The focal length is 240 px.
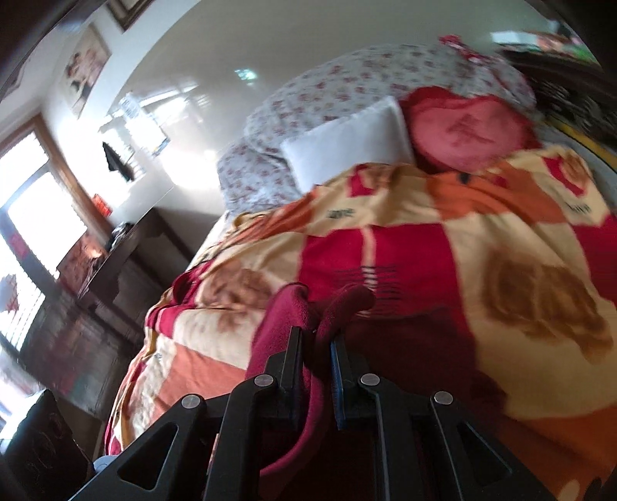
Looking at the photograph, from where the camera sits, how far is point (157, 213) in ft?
5.224

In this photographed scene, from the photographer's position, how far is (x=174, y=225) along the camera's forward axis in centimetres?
167.1

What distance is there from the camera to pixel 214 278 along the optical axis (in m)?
0.488

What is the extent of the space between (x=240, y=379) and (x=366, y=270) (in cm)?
24.4

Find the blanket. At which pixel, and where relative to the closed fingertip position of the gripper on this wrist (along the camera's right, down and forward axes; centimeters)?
(405, 251), offset (13.8, -6.9, 19.8)

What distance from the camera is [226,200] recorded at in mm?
1006

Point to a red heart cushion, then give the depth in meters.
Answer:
[467,131], 0.456 meters

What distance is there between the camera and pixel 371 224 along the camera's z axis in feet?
1.251

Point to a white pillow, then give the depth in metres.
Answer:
(347, 143), 0.608 metres

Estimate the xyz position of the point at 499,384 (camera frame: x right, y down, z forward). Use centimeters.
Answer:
(17.2, 10.0, 14.7)

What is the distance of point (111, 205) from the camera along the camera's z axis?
1.596 metres

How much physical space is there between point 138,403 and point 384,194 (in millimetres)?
679

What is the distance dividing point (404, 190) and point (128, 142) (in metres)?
1.798

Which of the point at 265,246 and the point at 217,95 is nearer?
the point at 265,246

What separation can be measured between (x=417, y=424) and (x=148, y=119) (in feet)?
5.729

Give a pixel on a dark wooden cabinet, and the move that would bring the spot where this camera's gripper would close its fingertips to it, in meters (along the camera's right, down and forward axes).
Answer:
(116, 270), offset (-1.327, -0.060, 1.104)

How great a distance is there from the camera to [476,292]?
0.236m

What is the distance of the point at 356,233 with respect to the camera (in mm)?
393

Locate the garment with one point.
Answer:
(282, 320)

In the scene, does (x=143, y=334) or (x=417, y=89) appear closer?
(x=417, y=89)

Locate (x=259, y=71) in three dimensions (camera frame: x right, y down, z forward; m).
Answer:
(-0.235, -0.935, 0.788)

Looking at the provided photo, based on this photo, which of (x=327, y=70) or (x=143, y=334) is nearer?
(x=327, y=70)
